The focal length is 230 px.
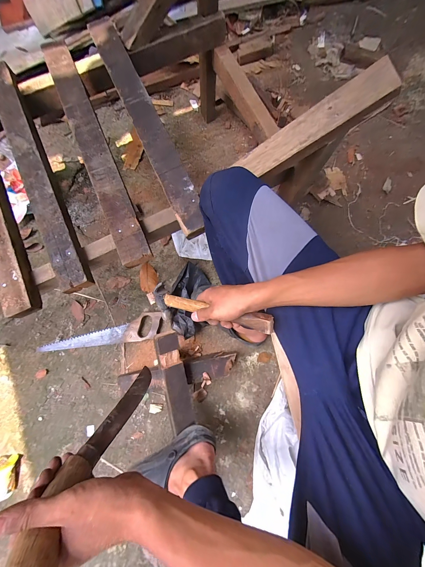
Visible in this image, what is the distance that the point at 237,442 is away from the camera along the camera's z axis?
73.0cm

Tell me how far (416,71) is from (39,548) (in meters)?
1.821

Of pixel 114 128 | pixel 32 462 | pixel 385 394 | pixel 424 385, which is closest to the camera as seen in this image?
pixel 424 385

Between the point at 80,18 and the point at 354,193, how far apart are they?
1.175 m

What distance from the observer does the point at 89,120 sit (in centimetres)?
53.3

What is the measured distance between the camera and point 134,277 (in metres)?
0.818

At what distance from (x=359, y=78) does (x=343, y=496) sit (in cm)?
61.9

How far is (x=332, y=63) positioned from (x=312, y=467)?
4.663ft

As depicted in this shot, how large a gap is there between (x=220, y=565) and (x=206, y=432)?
412 millimetres

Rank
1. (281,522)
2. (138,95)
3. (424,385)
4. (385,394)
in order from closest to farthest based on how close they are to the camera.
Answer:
(424,385) < (385,394) < (138,95) < (281,522)

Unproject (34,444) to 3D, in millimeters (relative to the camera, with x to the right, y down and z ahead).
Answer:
(-557, 504, 725)

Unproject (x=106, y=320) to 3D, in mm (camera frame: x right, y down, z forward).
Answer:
(-360, 126, 791)

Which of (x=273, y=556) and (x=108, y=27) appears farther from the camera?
(x=108, y=27)

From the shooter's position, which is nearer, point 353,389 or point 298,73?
point 353,389

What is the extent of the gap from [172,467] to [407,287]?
594mm

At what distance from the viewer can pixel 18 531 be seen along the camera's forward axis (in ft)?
0.656

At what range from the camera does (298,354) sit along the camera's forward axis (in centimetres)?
37.5

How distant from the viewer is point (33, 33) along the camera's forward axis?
85.7 cm

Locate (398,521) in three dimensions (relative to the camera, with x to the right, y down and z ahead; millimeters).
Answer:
(237, 303, 296)

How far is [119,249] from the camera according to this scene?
490 mm

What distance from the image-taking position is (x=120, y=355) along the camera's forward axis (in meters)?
0.772

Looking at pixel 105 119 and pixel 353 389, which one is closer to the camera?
pixel 353 389

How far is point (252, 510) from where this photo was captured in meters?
0.676
